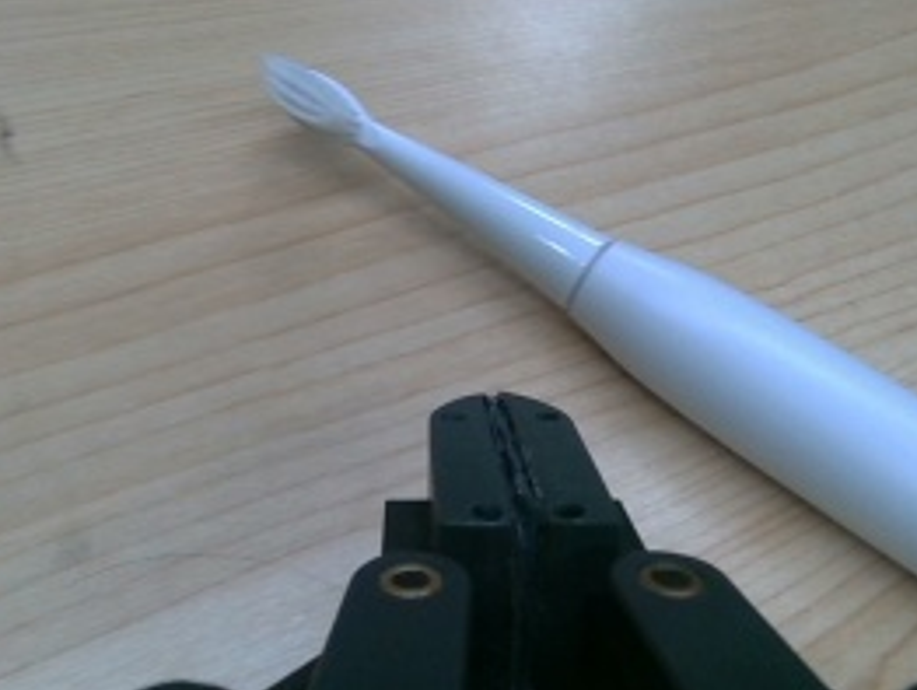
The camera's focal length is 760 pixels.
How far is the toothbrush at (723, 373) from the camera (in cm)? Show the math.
Actual span: about 2.5 cm
Edge pixels: (691, 422), (769, 306)
Apparent span = sqrt((769 - 691)^2 + (422 - 306)^2) = 140 px
Depth = focal length * actual span / apparent span = 760 * 2.5 / 140 = 13.6 cm
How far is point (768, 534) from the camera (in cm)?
13.5
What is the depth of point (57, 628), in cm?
12.1
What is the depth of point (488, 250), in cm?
15.8
